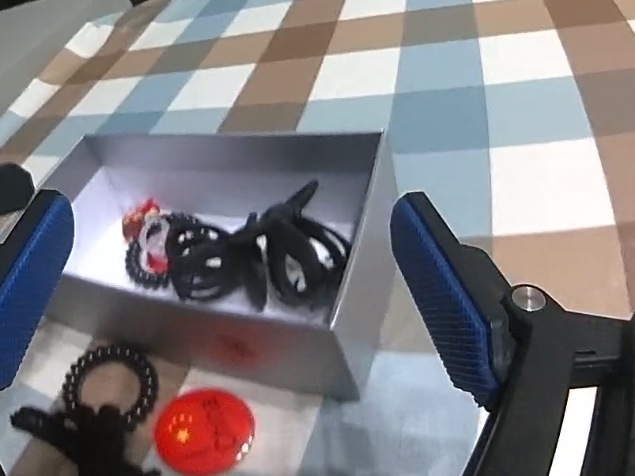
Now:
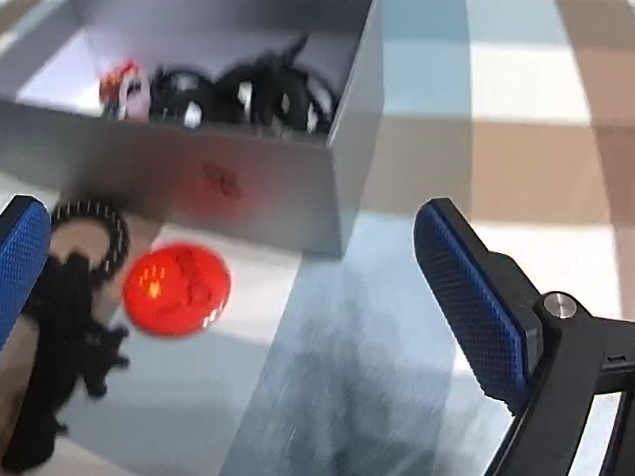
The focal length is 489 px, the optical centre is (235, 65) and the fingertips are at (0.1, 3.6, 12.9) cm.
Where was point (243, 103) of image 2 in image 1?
[260, 253]
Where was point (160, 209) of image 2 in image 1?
[185, 355]
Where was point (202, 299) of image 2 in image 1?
[228, 444]
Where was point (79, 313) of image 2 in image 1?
[114, 452]
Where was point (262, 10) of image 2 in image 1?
[272, 154]
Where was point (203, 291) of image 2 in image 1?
[228, 437]
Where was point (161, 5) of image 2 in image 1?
[174, 149]
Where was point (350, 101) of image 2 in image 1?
[360, 254]
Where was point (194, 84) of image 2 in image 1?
[210, 236]
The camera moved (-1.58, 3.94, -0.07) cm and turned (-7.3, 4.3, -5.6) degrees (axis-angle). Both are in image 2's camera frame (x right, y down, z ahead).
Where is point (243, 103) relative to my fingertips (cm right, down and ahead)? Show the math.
Same point in image 1: (260, 253)
Lens distortion: too large to triangulate
Estimated depth ≈ 21.2 cm
Right of the camera = (x − centre x) × depth ÷ focal length = (243 − 235) × 21.2 ÷ 489 = 0.3 cm
Down from the camera = (y − centre y) × depth ÷ focal length = (103 − 65) × 21.2 ÷ 489 = 1.6 cm
Offset = (right, down, depth) − fingertips = (0.3, 1.6, 21.2) − (0.1, 3.6, 12.9) = (0.2, -2.0, 8.3) cm
Between the fingers? no
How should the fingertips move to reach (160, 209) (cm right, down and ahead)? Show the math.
Same point in image 1: (185, 355)
Lens distortion: too large to triangulate
Estimated depth ≈ 19.8 cm
Right of the camera ≈ -3.2 cm
Down from the camera ≈ 6.0 cm
Offset = (right, down, depth) − fingertips = (-3.2, 6.0, 19.8) − (0.1, 3.6, 12.9) = (-3.3, 2.4, 6.9) cm
Between the fingers? no
